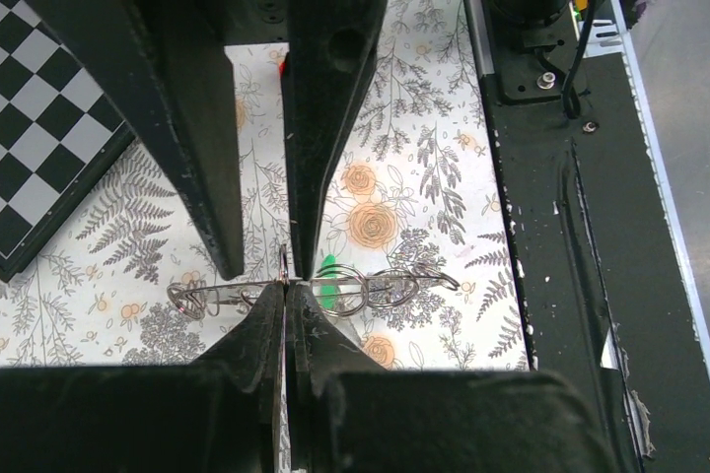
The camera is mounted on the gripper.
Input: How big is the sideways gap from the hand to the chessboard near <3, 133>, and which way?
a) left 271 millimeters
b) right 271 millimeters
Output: a
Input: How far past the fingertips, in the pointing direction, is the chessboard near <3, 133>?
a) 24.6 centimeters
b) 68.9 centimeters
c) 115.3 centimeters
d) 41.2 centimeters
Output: a
